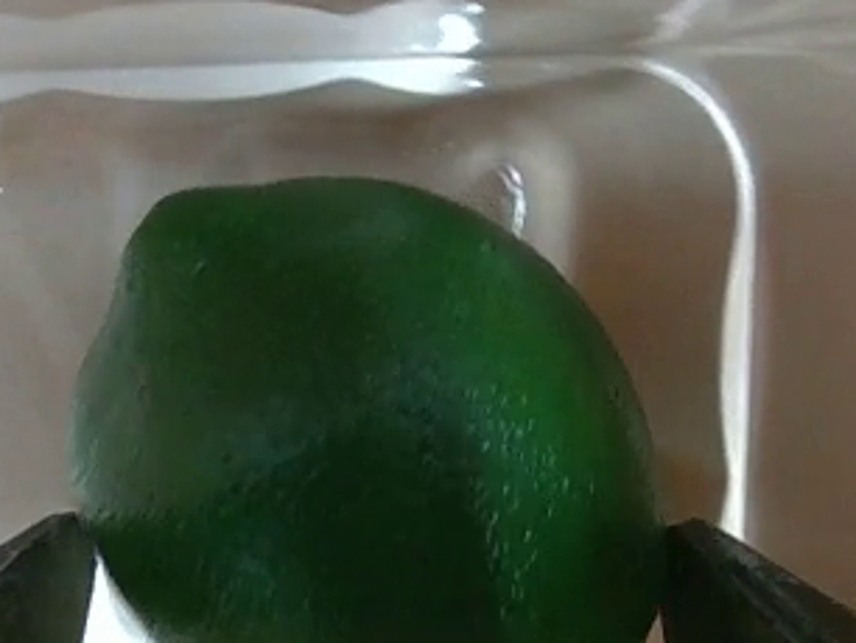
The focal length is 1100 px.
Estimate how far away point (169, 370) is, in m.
0.121
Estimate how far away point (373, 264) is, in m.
0.117
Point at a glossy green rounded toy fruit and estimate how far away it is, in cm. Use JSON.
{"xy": [365, 490], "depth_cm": 11.4}
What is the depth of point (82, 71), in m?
0.148
